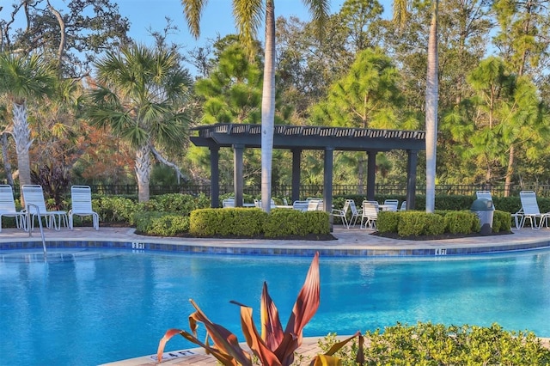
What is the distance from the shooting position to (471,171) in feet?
77.9

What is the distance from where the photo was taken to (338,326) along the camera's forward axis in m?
6.31

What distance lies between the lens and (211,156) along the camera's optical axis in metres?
14.3

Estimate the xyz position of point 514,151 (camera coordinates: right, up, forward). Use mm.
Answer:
(9159, 1200, 19375)

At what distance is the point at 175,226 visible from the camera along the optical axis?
12.3 metres

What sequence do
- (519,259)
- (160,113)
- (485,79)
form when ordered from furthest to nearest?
1. (485,79)
2. (160,113)
3. (519,259)

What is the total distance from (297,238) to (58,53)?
15586mm

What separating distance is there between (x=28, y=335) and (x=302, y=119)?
21275mm

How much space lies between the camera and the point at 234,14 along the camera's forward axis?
1180 cm

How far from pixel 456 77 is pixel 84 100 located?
16536 millimetres

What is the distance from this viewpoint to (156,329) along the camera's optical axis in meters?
6.06

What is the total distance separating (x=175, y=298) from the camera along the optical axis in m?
7.45

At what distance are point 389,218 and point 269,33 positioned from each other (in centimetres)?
537

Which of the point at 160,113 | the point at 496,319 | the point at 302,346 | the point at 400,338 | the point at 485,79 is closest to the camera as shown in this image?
the point at 400,338

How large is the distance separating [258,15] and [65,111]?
9.65 m

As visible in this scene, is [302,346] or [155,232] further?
[155,232]

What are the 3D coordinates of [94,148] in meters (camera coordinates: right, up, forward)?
(-7.13, 1.38, 20.05)

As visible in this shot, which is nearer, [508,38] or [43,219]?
[43,219]

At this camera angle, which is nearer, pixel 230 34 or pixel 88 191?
pixel 88 191

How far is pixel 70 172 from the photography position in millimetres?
20469

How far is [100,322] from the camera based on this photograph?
626cm

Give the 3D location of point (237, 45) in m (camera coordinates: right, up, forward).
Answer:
(-1.31, 4.84, 17.75)

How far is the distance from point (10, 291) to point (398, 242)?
7.88 meters
